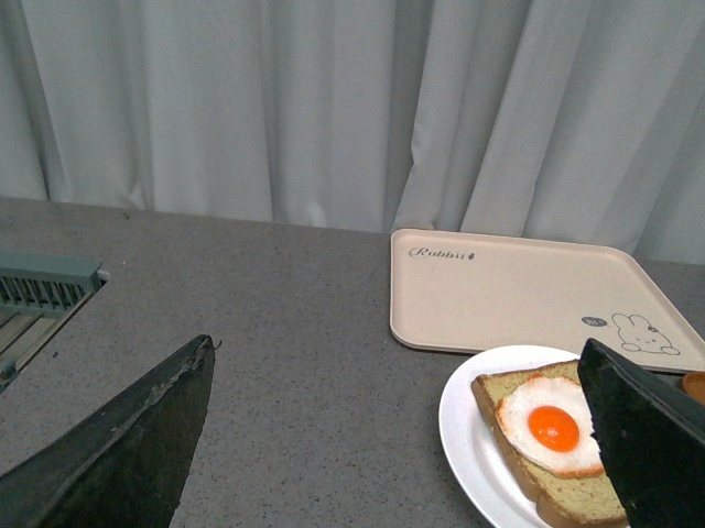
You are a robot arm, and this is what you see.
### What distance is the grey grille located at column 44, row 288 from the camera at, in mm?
585mm

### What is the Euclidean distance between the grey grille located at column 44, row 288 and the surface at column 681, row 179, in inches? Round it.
36in

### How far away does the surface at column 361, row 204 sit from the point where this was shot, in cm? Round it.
69cm

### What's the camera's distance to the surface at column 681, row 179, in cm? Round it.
64cm

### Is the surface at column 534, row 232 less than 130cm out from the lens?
yes

